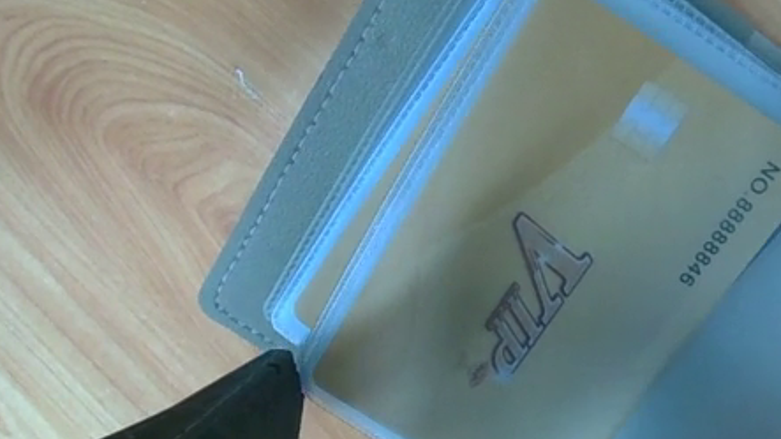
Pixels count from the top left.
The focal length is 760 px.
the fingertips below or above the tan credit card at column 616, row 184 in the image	below
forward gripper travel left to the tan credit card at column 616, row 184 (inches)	0.5
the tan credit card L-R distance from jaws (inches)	right: 1.1
